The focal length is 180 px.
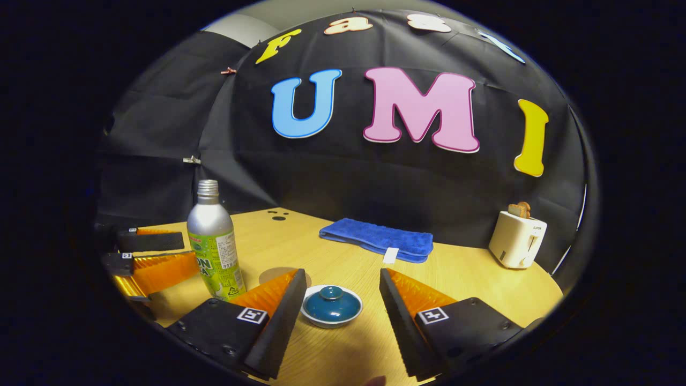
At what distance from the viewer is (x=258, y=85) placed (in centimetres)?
65.0

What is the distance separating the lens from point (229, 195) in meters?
0.789

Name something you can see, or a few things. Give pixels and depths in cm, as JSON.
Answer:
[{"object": "tabletop", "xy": [471, 268], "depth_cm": 33.7}]

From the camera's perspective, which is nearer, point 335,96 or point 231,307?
point 231,307

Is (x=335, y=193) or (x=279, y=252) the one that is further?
(x=335, y=193)

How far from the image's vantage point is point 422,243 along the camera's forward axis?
472mm

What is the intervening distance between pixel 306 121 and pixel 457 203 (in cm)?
64.1

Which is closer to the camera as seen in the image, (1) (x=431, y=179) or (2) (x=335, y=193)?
(1) (x=431, y=179)

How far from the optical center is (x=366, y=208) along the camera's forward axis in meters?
0.624

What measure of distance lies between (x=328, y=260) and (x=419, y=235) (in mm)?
331

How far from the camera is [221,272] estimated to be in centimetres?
15.1

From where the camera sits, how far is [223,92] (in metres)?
0.691

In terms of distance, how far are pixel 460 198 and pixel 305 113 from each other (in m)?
0.663

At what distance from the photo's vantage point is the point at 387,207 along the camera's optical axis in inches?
23.11

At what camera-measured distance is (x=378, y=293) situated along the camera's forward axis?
0.884 feet

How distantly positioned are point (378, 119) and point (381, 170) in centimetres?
19.8

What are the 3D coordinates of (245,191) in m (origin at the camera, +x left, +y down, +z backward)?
(0.520, -0.033, -0.800)

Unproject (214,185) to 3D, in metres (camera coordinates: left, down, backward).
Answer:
(0.157, -0.016, -0.165)
